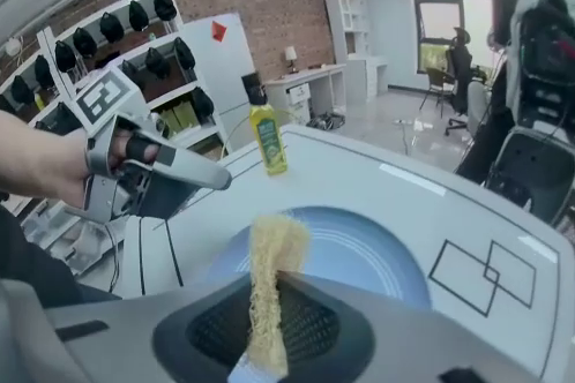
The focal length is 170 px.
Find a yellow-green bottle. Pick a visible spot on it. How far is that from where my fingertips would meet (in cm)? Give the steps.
Where the fingertips would meet: at (256, 267), depth: about 10.7 cm
Yellow-green bottle: at (263, 122), depth: about 30.8 cm
Forward = object depth - fingertip depth = 30.8 - 10.7 = 20.1 cm
Right of the fingertips: about 0.2 cm
Down from the fingertips: about -17.0 cm
Distance = sqrt(forward^2 + right^2 + down^2) = sqrt(20.1^2 + 0.2^2 + (-17.0)^2) = 26.3 cm
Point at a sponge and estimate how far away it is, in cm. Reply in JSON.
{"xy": [279, 239], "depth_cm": 10.2}
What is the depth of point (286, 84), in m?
1.884
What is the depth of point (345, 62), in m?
2.470
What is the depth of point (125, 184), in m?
0.158
